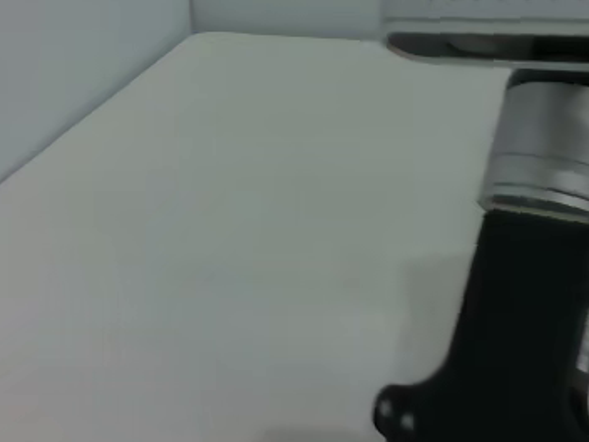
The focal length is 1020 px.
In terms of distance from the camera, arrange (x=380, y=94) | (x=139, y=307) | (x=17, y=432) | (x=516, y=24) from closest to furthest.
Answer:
(x=516, y=24) → (x=17, y=432) → (x=139, y=307) → (x=380, y=94)

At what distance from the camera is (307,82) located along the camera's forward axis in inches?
34.62

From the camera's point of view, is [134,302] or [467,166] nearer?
[134,302]

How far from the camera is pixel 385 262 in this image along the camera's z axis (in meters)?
0.62

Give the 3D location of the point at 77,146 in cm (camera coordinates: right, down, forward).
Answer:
(-16.7, -5.7, 77.7)

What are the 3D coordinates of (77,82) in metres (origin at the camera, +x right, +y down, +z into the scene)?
(-0.174, -0.111, 0.807)

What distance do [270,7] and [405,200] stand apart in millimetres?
362

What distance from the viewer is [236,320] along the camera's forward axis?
56.9 centimetres

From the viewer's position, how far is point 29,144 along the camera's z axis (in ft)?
2.47

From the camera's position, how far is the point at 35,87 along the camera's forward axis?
75.1 cm

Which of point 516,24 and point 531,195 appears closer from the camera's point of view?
point 516,24

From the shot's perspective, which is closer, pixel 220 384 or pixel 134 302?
pixel 220 384

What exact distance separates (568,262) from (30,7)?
0.50 m

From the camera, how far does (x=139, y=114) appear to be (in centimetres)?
83.0

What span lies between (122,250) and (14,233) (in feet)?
0.26

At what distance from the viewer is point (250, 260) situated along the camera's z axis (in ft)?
2.05

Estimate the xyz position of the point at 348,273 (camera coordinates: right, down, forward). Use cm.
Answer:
(3.2, 3.1, 60.8)

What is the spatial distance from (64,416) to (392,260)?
221 millimetres

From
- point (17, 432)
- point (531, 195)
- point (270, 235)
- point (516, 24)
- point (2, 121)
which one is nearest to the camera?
point (516, 24)

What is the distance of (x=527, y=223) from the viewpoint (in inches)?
14.21

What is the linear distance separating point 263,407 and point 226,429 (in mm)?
24

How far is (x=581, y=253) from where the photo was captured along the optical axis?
35.2cm

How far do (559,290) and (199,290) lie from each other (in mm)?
285
